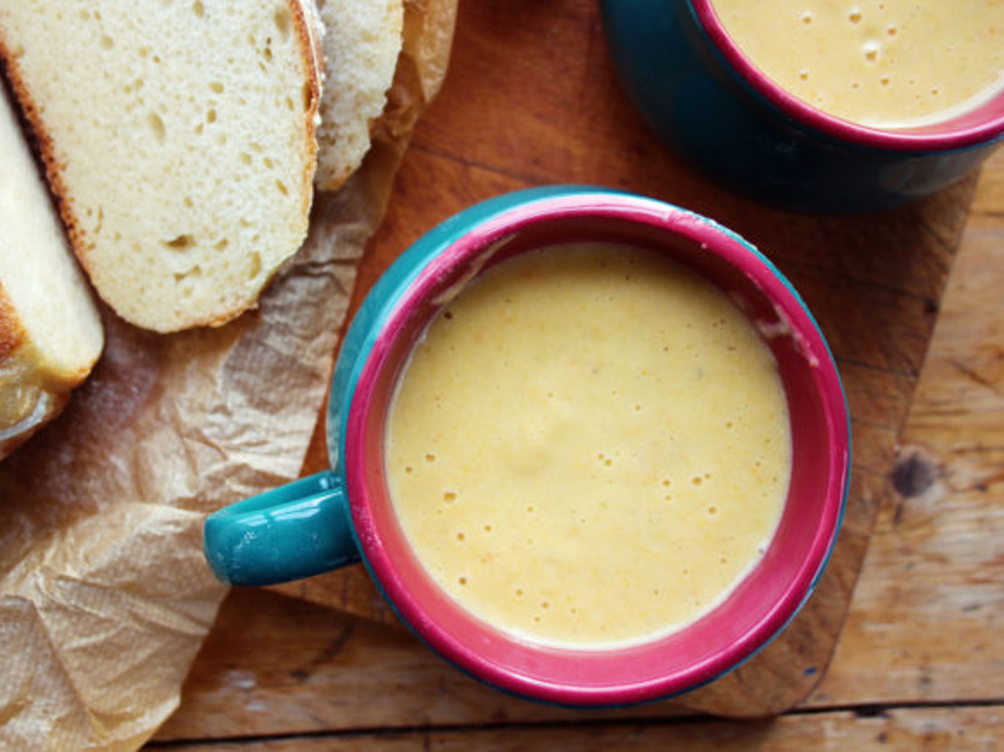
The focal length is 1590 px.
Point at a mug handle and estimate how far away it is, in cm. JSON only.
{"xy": [282, 533], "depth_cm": 31.5}
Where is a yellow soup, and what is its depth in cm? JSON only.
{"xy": [590, 445], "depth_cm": 32.5}
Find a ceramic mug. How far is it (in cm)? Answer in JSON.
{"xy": [371, 520], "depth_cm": 31.3}
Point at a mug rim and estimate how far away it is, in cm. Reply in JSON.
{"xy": [373, 440], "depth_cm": 32.1}
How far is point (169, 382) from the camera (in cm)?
37.9
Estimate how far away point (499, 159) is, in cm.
37.8
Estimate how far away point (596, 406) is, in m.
0.325
